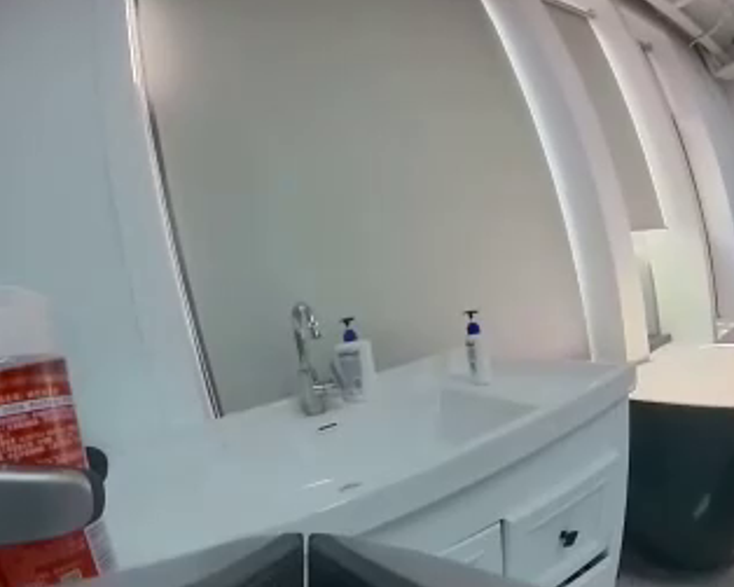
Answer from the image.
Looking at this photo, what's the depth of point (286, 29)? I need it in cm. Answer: About 106.2cm.
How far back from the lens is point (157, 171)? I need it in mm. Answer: I'd estimate 812mm.
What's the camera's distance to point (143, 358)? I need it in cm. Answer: The depth is 67.8cm.
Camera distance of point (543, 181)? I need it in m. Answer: 1.419m.
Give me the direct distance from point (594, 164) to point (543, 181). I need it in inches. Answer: My estimate is 8.7in.
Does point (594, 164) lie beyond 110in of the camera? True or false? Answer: false
